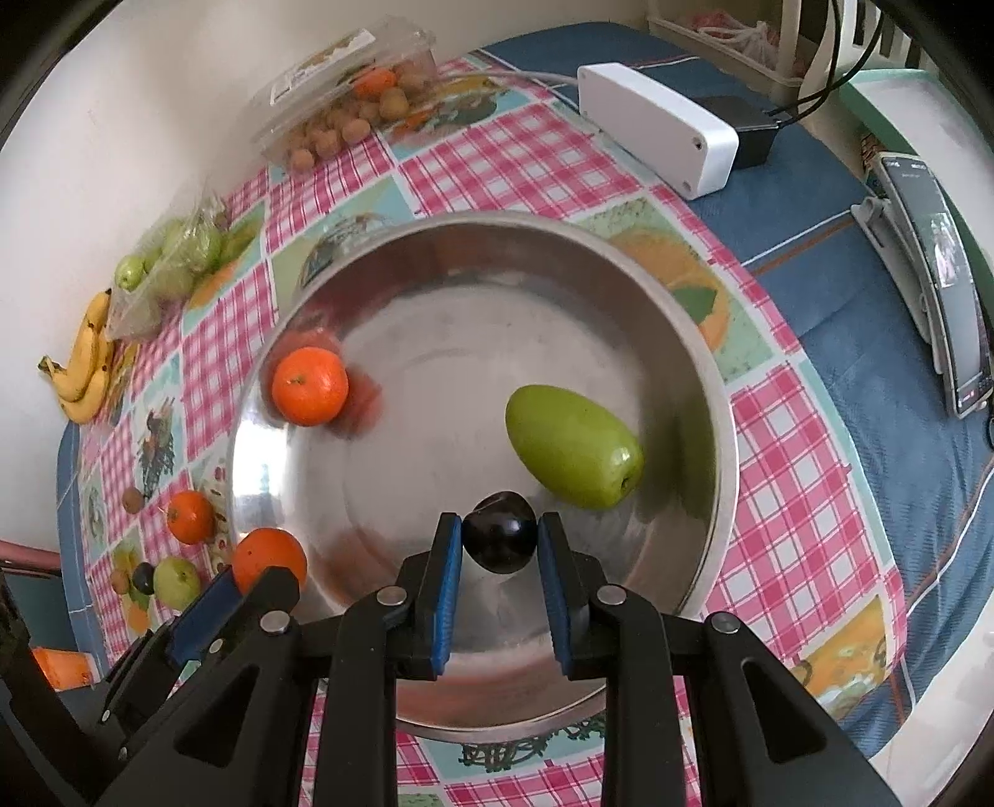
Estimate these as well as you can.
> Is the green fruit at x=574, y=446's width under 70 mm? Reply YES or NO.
YES
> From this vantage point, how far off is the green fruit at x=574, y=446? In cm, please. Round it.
Approximately 12 cm
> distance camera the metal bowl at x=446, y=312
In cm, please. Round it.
Approximately 18 cm
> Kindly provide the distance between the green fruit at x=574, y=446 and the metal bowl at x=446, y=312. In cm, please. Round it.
Approximately 10 cm
